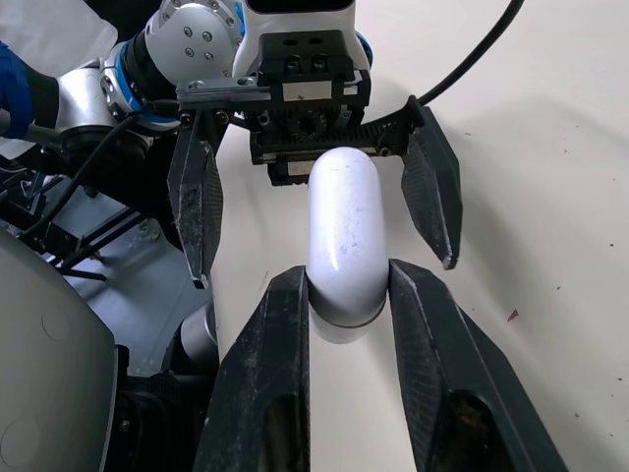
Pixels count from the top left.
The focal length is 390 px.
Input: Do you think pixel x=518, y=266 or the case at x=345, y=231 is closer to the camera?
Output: The case at x=345, y=231.
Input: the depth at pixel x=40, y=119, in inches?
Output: 10.1 in.
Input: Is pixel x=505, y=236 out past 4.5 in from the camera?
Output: Yes.
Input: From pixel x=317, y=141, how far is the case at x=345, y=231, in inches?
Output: 3.1 in.
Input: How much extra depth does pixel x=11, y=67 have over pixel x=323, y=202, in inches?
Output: 5.2 in.
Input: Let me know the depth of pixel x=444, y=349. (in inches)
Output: 2.5 in.
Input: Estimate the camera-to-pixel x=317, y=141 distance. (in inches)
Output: 6.3 in.
